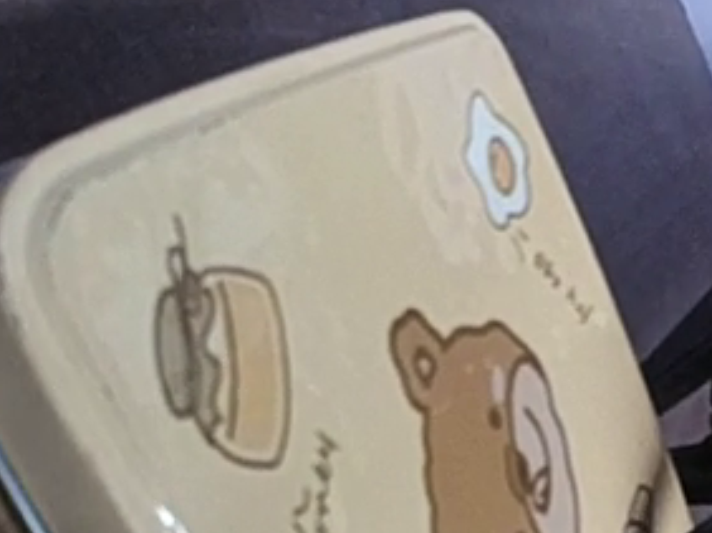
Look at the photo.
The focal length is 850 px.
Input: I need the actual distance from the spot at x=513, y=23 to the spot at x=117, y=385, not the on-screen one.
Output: 10.5 inches
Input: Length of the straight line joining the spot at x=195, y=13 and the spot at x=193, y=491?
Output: 5.5 inches
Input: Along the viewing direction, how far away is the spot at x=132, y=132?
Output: 3.3 inches
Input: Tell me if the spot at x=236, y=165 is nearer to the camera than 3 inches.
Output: no
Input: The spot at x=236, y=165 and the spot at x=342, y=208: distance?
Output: 0.7 inches
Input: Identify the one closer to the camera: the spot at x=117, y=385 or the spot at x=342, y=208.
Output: the spot at x=117, y=385
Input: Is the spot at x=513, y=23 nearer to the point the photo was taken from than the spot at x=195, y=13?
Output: no
